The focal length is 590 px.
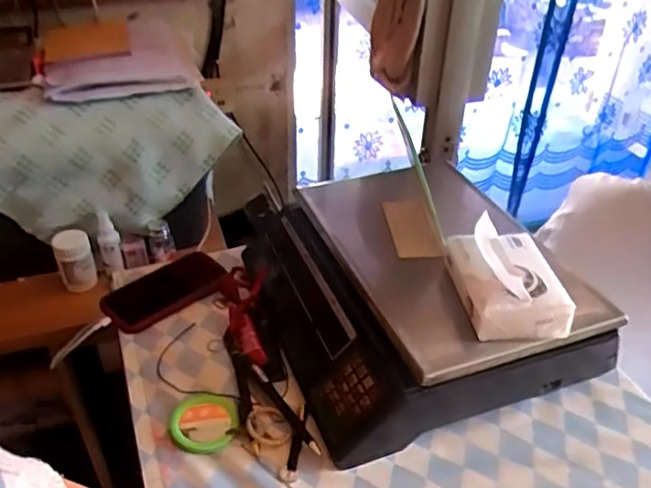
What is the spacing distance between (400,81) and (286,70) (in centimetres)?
65.8

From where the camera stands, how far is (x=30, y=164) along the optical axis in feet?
3.004

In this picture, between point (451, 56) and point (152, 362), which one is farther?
point (451, 56)

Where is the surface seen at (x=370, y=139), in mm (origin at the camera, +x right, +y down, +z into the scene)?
(151, -353, 2012)

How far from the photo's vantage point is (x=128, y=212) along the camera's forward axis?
0.976 m

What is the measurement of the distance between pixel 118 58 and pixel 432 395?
2.664ft

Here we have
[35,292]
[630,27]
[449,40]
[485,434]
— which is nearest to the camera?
[485,434]

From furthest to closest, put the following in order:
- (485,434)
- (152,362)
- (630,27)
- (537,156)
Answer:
(537,156) > (630,27) > (152,362) > (485,434)

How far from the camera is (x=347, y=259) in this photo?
2.353 ft

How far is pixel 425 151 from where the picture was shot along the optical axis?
98.8 cm

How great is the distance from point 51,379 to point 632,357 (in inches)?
37.68

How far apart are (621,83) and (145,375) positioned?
2058 millimetres

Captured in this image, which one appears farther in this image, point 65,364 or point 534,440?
point 65,364

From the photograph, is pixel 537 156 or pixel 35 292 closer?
pixel 35 292

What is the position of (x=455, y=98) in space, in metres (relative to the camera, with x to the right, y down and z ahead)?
(0.199, -0.224, 0.919)

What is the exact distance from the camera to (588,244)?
36.33 inches

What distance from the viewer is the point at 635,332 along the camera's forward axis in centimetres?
84.7

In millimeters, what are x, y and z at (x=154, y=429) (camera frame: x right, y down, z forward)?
(-174, 189, 597)

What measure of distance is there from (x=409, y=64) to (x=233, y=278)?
16.35 inches

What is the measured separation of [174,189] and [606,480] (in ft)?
2.406

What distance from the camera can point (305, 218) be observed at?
0.779 metres

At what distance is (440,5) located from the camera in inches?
32.26

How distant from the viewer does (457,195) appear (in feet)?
3.318
